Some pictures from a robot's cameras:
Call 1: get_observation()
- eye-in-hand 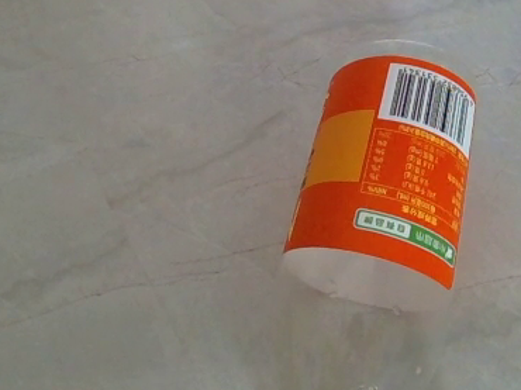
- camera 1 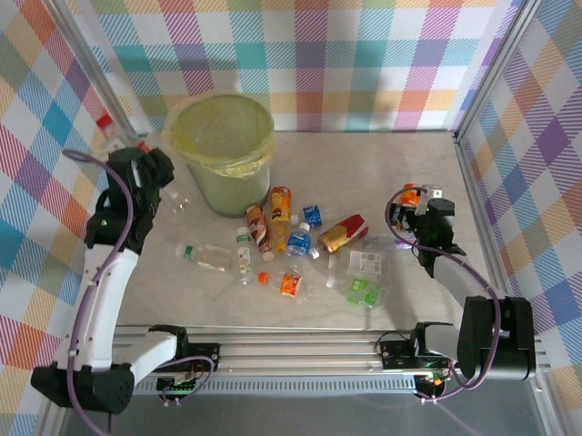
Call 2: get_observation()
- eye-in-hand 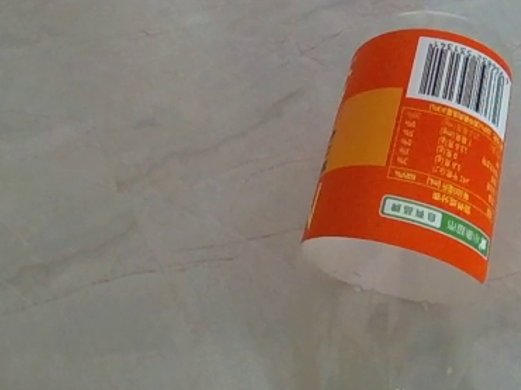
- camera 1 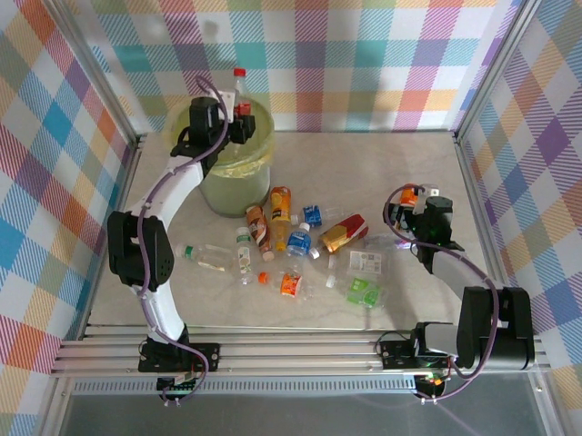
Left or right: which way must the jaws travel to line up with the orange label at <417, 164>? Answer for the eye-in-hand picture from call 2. From what I can see, right.
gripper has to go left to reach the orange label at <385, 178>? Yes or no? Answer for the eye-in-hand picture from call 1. no
